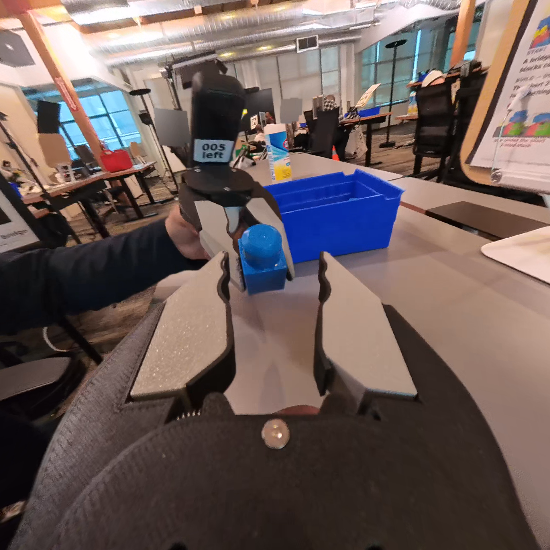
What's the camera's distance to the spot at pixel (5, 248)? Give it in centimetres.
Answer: Depth: 63.3 centimetres.
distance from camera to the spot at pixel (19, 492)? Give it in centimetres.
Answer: That's 27.1 centimetres.
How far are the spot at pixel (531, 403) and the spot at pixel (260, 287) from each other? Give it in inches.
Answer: Just about 9.4 inches.
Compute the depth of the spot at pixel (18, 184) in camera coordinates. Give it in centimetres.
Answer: Roughly 182.7 centimetres.
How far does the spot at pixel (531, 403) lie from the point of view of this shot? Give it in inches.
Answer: I'd say 7.3 inches.
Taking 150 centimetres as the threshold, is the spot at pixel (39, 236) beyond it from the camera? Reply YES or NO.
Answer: NO
